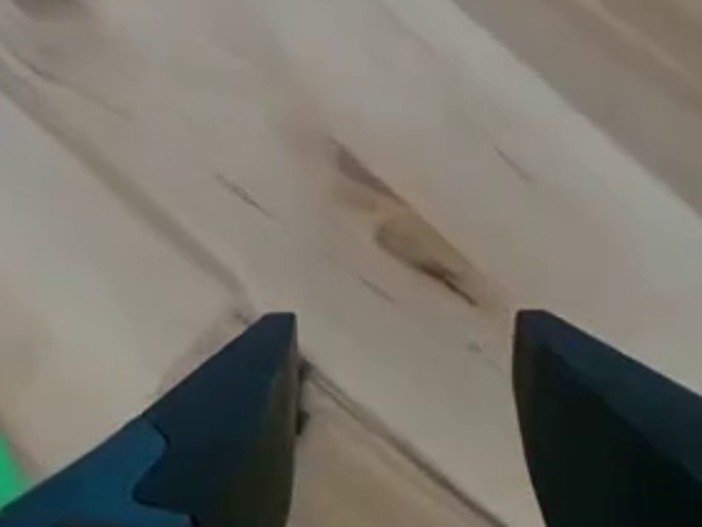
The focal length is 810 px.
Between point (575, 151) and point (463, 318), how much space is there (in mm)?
49

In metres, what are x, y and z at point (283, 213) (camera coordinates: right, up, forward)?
(-0.017, 0.013, 0.207)

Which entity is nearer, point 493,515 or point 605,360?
point 605,360

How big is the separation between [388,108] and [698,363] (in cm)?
9.7

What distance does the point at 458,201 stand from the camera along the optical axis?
0.20 meters

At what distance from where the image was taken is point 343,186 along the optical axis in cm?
20.4

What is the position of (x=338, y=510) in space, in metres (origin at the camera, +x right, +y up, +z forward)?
(-0.003, -0.064, 0.217)

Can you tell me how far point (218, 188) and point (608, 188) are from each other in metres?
0.10

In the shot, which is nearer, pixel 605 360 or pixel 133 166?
pixel 605 360

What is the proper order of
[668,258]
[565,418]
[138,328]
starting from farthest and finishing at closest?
[138,328], [668,258], [565,418]

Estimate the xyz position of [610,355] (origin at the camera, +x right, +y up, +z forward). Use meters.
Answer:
(0.029, -0.010, 0.092)

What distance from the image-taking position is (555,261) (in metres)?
0.20

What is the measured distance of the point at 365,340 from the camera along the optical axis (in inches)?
8.22

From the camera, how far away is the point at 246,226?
209 millimetres

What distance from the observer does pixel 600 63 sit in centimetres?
19.0

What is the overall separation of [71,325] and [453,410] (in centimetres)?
10.5

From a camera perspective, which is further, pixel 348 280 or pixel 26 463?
pixel 26 463

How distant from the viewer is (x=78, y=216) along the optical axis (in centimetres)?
21.6

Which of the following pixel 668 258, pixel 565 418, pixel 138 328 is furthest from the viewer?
pixel 138 328

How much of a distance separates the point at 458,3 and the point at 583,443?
0.14 meters

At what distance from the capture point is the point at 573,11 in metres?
0.19

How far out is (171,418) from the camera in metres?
0.07

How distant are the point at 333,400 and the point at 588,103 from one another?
0.321 ft
